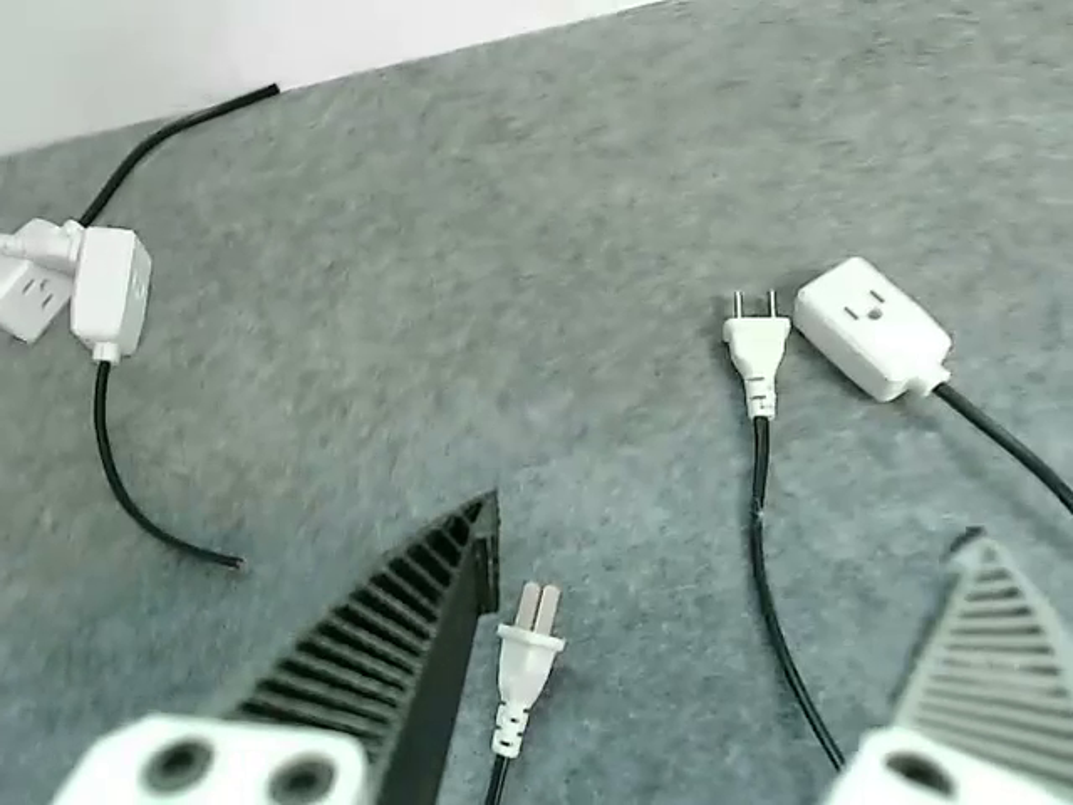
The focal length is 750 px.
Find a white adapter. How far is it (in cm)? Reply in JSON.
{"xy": [850, 311], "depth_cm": 27.0}
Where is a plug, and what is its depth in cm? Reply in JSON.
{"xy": [527, 654], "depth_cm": 23.8}
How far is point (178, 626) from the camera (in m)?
0.274
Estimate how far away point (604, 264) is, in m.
0.317
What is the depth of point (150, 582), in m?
0.283
